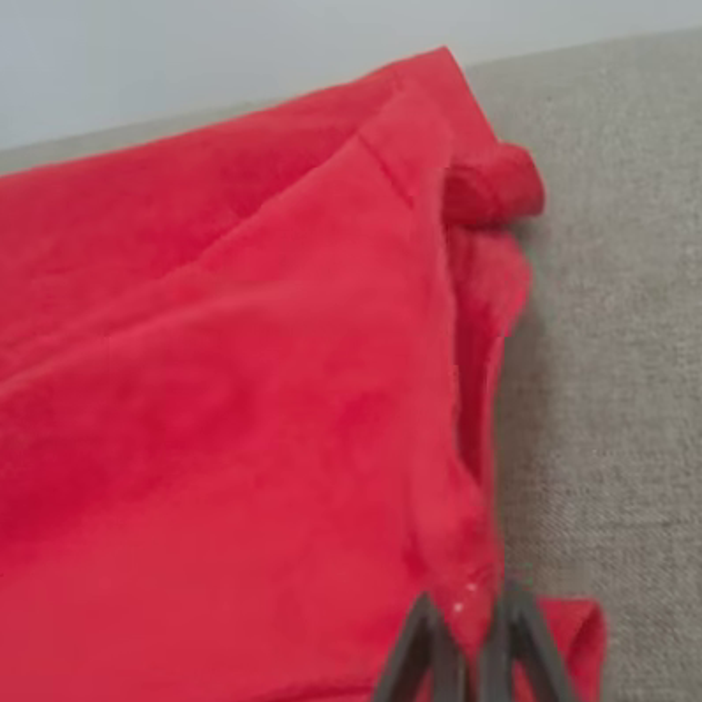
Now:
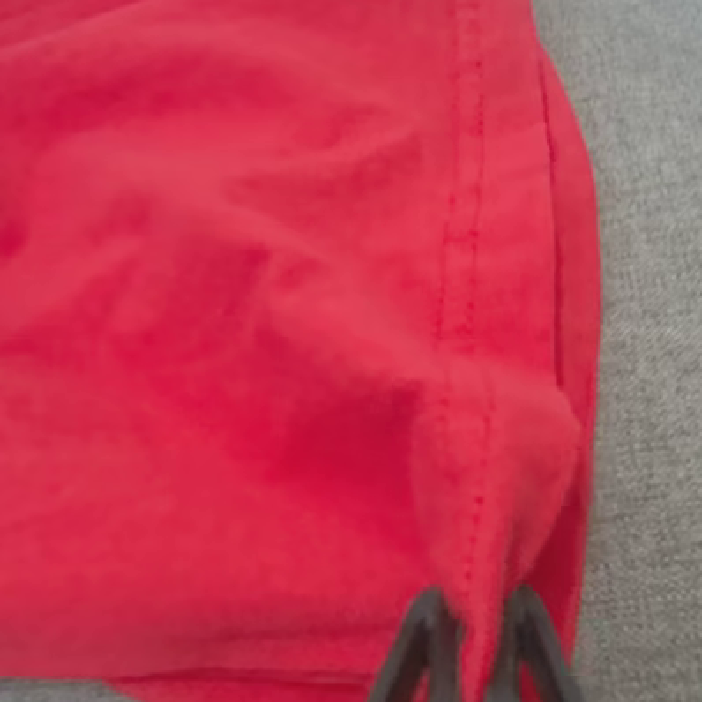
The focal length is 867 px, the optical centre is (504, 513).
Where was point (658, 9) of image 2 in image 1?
out of view
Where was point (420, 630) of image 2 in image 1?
on the gripper
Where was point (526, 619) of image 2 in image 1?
on the gripper
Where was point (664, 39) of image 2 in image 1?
out of view
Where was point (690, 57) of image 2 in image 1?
out of view
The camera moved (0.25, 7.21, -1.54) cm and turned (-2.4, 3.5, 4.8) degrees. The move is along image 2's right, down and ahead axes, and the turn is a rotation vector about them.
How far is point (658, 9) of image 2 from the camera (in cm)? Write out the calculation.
In image 1: out of view, so can't triangulate
Depth: about 18.1 cm
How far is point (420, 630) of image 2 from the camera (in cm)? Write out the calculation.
In image 1: it moves with the camera, so can't triangulate
Depth: about 9.3 cm
